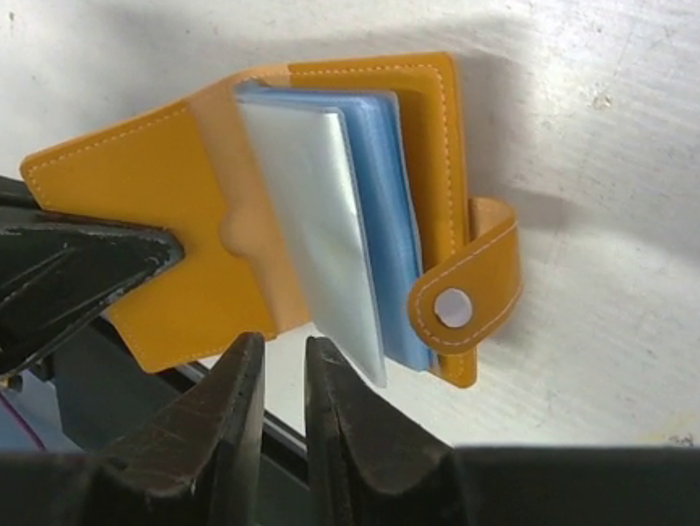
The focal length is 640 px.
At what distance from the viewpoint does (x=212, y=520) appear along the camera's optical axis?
0.193ft

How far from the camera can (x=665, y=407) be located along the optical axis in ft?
0.649

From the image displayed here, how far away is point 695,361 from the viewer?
0.187m

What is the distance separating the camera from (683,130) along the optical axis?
0.166 m

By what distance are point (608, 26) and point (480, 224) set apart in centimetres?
5.9

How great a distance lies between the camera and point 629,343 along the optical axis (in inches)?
7.73

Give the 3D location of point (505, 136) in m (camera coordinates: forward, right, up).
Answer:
(0.193, 0.045, 0.037)

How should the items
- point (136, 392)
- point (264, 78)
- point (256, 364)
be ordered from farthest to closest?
point (136, 392)
point (264, 78)
point (256, 364)

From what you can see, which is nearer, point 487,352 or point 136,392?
point 487,352

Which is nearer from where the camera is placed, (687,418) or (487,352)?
(687,418)

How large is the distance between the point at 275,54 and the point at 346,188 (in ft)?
0.257

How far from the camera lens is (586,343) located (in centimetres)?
20.4

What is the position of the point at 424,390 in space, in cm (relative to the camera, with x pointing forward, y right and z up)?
(25.1, 2.8, -5.0)

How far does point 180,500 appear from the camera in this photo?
0.136ft

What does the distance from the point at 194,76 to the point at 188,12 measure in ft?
0.081

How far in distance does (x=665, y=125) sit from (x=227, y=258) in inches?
5.64

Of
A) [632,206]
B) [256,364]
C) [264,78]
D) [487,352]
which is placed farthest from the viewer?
[487,352]

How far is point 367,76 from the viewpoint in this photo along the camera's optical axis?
0.183m

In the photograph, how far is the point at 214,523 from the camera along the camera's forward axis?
6.0 cm

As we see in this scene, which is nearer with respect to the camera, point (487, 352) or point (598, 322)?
point (598, 322)

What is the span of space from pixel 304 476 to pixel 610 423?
16.5 centimetres

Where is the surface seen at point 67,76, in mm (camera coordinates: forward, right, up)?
(301, -139, 91)

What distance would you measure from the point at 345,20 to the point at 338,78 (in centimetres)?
2.7
